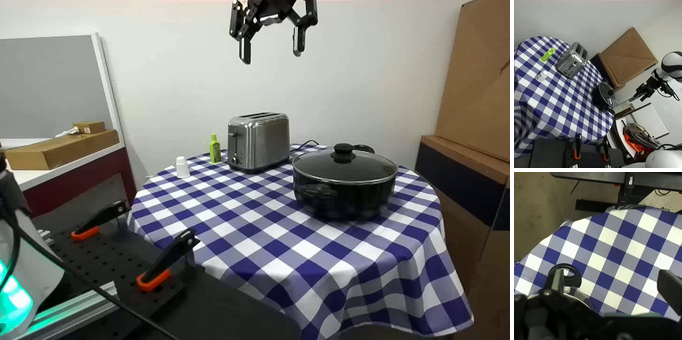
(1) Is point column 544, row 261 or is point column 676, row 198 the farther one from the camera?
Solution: point column 676, row 198
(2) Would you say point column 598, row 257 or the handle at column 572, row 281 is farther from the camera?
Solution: point column 598, row 257
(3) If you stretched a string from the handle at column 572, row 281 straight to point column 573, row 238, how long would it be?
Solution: 5.9 inches
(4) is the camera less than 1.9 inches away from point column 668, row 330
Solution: no
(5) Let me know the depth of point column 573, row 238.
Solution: 19.7 inches
